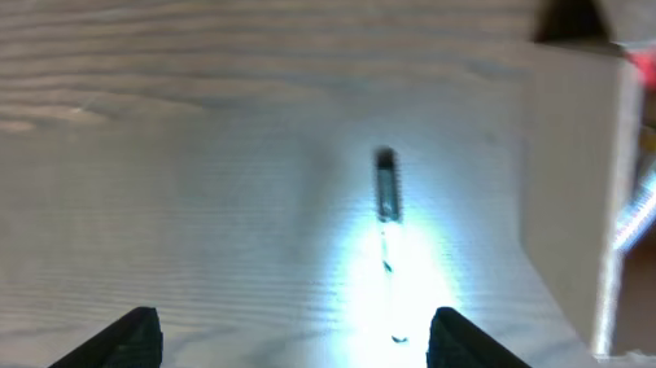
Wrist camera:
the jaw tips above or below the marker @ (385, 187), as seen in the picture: below
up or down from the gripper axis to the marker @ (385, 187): down
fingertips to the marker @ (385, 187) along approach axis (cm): 17.9
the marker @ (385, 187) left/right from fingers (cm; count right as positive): +6.5
